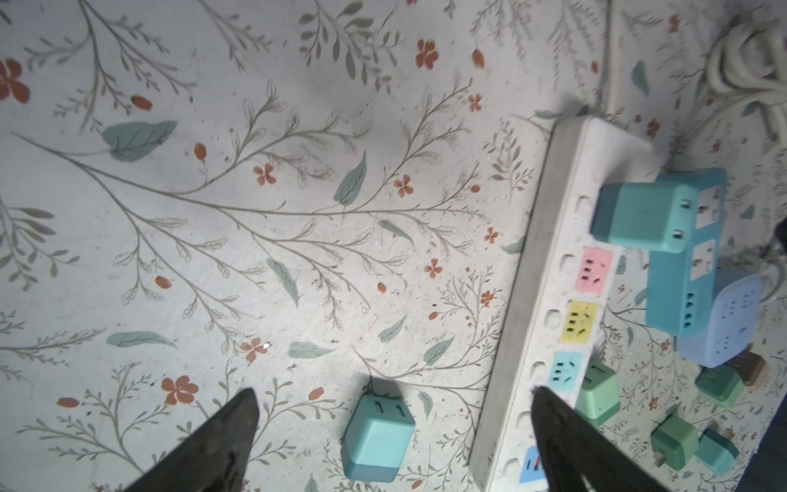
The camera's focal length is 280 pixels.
1. In the camera view, does sliding the teal plug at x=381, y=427 toward the white power strip mean moving it right or left?
right
2. Treating the picture as a map oriented with north at the top, which is further south: the teal plug or the white power strip?
the teal plug
3. To carry something from the white power strip over to the teal plug, which direction in the camera image does the arm travel, left or right?
left
4. If a horizontal line sweeps up the photo from its bottom edge, which would it touch first, the teal plug or the white power strip?
the teal plug
